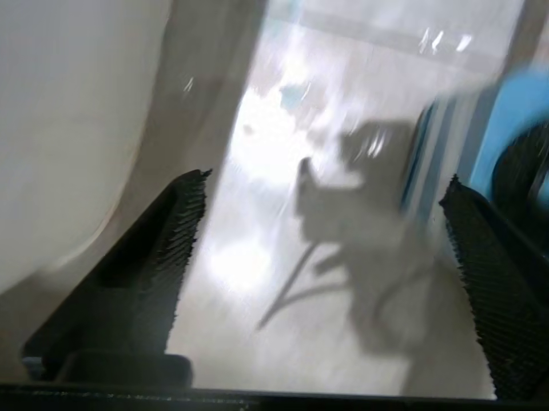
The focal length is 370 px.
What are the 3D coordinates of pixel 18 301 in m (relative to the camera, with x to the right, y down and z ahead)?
(-0.269, 0.101, 0.400)

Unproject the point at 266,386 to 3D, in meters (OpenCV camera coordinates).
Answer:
(-0.007, 0.185, 0.378)

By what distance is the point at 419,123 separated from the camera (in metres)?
0.31

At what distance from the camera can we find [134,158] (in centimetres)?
34.6

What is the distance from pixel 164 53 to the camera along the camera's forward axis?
0.33m

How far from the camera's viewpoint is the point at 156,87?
1.096ft

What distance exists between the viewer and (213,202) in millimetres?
351

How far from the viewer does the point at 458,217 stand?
0.352 ft

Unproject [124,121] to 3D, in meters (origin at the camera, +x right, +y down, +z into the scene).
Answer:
(-0.126, -0.072, 0.320)

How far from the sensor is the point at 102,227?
360 millimetres

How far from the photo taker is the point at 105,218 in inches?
14.02

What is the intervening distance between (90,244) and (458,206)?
347 mm

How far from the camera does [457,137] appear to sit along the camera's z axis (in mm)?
210

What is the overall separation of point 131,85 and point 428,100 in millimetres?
245

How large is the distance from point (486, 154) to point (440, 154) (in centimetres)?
6.4
